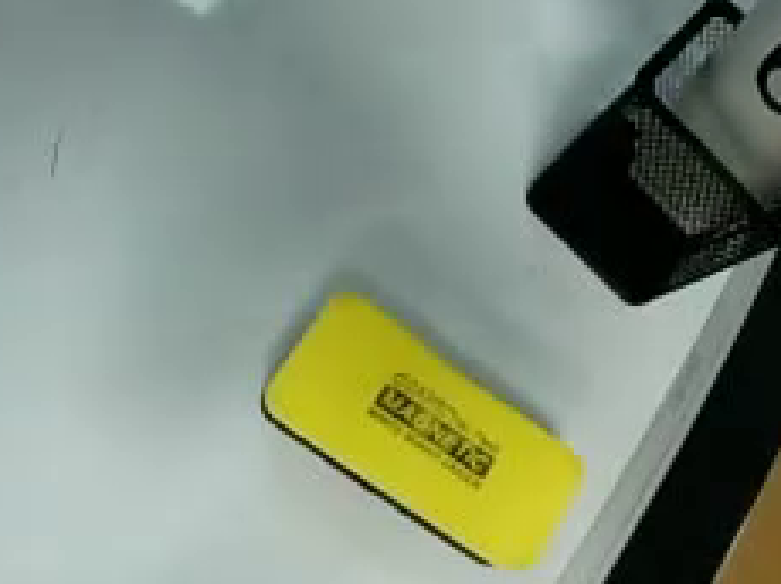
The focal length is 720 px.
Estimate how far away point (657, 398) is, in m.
0.302
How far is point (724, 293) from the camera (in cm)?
32.5
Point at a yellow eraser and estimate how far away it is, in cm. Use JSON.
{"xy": [365, 392], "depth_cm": 23.6}
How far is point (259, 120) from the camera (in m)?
0.264
